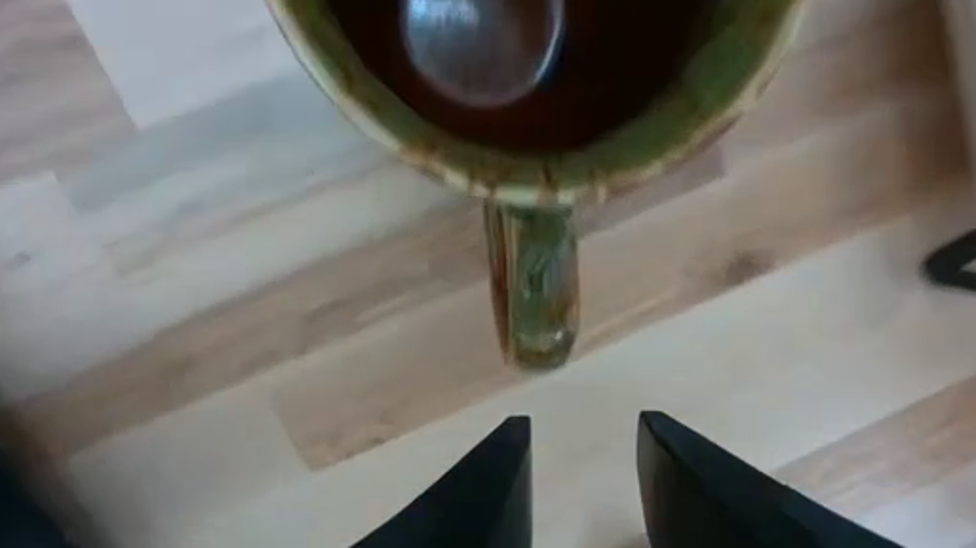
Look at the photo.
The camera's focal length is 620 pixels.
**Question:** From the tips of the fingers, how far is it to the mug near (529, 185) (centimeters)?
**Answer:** approx. 5 cm

